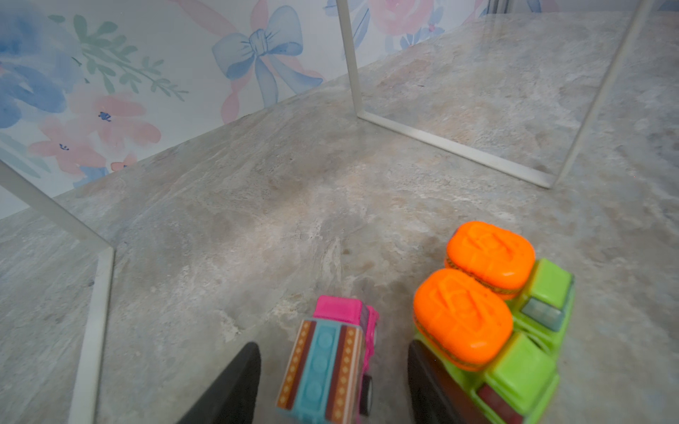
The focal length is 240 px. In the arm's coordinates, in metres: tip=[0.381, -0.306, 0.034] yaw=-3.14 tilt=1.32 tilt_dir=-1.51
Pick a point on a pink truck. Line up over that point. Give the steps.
Pink truck: pixel (323, 366)
Going straight down, the gripper lands at: (332, 353)
Offset right in the picture ≈ 0.000 m
Offset up in the picture ≈ -0.008 m
Picture right, in the arm's axes = (cos(yaw), sin(yaw)) = (cos(-3.14), sin(-3.14)) = (-1.000, -0.002)
Picture up, in the arm's axes = (-sin(yaw), cos(yaw)) = (0.002, -1.000)
Move = offset right × picture right + offset up × picture up = 0.000 × (-1.000, -0.002) + (-0.008) × (0.002, -1.000) = (0.000, 0.008) m
New position = tip + move = (0.381, -0.306) + (0.000, 0.008) = (0.381, -0.298) m
Length of the move = √(0.000² + 0.008²) = 0.008 m
Lined up to begin with (within 0.02 m)? 0.008 < 0.02, so yes
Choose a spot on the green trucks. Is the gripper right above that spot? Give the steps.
Green trucks: pixel (522, 322)
Going straight down, the gripper lands at: (332, 353)
Offset right in the picture ≈ 0.074 m
Offset up in the picture ≈ 0.006 m
Picture right, in the arm's axes = (cos(yaw), sin(yaw)) = (cos(-3.14), sin(-3.14)) = (-1.000, -0.002)
Picture up, in the arm's axes = (-sin(yaw), cos(yaw)) = (0.002, -1.000)
Move = offset right × picture right + offset up × picture up = 0.074 × (-1.000, -0.002) + 0.006 × (0.002, -1.000) = (-0.074, -0.006) m
New position = tip + move = (0.381, -0.306) + (-0.074, -0.006) = (0.307, -0.312) m
Length of the move = √((-0.074)² + (-0.006)²) = 0.074 m
Lined up (within 0.02 m)? 0.074 ≥ 0.02, so no
